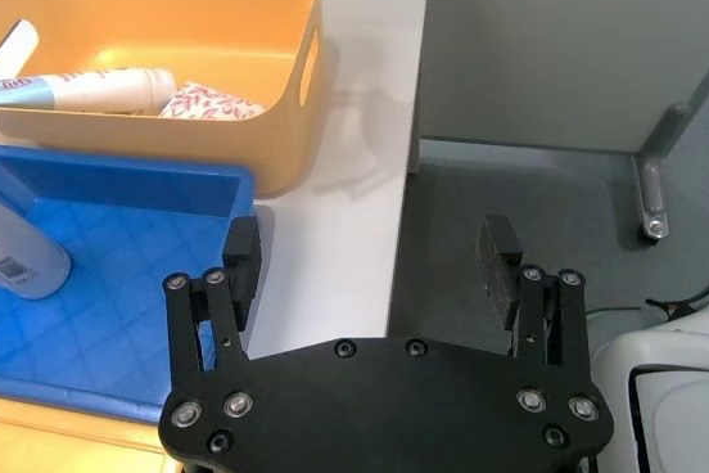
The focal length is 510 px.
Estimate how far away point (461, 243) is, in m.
1.296
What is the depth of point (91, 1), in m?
0.461
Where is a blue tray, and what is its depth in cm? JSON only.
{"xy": [136, 221], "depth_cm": 45.0}
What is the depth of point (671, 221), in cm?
129.7
